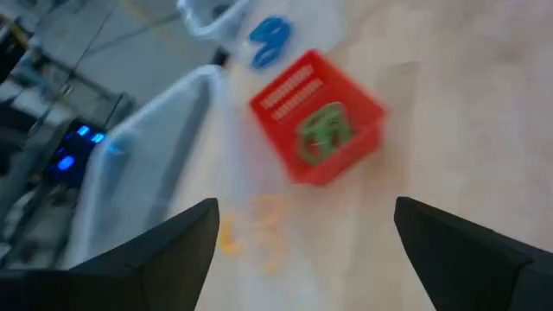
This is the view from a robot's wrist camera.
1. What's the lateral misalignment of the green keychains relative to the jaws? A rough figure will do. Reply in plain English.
Probably 4 cm right.
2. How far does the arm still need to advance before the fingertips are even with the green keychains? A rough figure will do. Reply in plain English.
23 cm or so.
